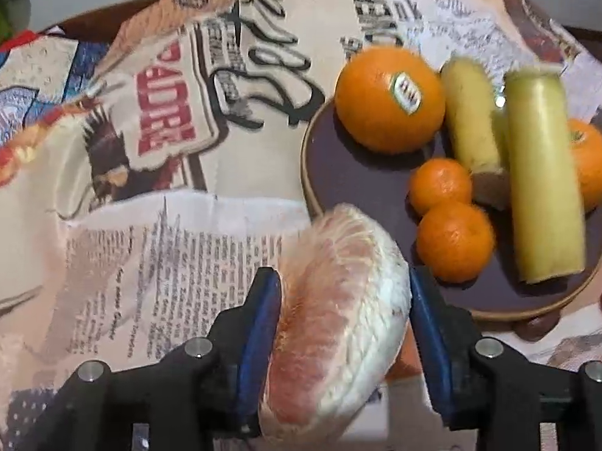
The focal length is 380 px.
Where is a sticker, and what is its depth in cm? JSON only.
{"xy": [404, 90], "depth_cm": 19.2}
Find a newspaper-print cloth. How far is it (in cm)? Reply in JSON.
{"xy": [204, 92], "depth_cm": 25.6}
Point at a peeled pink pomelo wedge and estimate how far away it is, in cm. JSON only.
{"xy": [343, 271], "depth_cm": 10.9}
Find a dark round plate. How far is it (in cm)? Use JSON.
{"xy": [339, 170], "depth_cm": 20.6}
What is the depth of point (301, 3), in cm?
38.8
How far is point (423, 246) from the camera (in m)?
0.161
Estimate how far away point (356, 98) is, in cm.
19.9
